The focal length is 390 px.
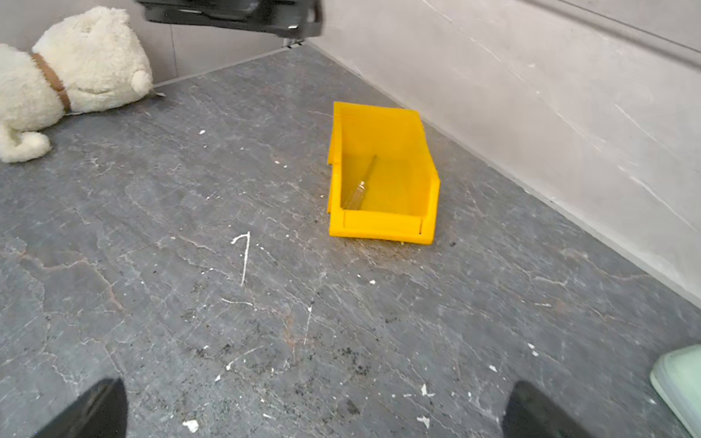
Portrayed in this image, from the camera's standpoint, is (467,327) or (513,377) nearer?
(513,377)

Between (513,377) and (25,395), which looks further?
(513,377)

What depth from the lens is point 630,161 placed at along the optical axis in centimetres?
51.3

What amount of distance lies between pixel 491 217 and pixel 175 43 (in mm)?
609

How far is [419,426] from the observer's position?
1.197ft

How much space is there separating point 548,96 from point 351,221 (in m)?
0.33

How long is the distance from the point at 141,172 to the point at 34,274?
0.530 feet

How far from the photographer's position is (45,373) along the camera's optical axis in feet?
1.10

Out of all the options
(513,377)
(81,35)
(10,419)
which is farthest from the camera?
(81,35)

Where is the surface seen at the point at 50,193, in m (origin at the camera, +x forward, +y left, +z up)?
(0.449, 0.366, 0.030)

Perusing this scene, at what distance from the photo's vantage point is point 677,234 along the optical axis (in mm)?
515

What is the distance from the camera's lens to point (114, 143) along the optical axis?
0.52 meters

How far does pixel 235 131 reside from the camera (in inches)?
22.63

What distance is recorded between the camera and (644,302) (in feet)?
1.62

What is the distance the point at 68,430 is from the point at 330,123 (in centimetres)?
57.8

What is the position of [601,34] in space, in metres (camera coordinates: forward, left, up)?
(0.473, -0.300, 0.210)

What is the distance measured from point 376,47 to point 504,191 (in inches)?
13.49

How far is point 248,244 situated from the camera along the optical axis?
0.45m

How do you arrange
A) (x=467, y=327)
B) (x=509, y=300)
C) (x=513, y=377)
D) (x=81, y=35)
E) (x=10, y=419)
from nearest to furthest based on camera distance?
(x=10, y=419)
(x=513, y=377)
(x=467, y=327)
(x=509, y=300)
(x=81, y=35)

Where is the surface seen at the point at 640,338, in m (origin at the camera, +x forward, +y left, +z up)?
(0.461, -0.308, -0.115)

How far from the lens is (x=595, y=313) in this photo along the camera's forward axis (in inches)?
18.56

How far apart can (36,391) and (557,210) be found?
63.4 centimetres

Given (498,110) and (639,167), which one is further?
(498,110)
